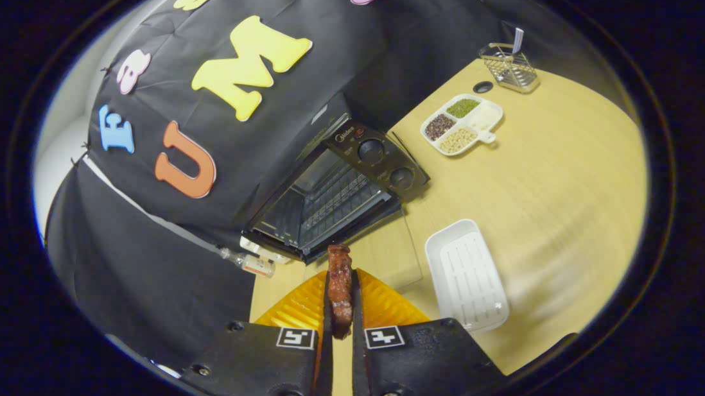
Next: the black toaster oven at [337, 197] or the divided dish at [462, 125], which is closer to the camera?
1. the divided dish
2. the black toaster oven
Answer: 1.
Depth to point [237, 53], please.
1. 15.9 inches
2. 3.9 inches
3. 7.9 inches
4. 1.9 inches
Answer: 1.
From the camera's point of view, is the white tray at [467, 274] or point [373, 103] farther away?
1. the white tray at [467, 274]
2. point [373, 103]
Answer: 2.
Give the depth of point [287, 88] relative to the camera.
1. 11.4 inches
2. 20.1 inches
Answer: 2.
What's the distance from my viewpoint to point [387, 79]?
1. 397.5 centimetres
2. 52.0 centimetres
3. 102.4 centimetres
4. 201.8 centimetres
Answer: 2.
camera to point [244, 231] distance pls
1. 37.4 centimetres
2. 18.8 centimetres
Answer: 1.
